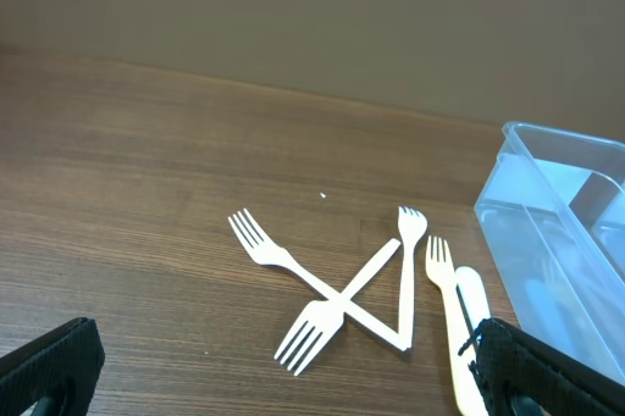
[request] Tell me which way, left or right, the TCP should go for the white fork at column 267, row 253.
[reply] Left
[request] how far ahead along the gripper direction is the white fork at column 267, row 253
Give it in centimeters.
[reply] 20.3 cm
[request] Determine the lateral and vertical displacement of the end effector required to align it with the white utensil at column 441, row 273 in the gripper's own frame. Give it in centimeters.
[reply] Right 12.9 cm, then down 13.6 cm
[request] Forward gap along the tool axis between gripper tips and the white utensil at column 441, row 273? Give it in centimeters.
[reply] 20.5 cm
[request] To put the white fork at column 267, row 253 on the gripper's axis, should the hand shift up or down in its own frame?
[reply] Down
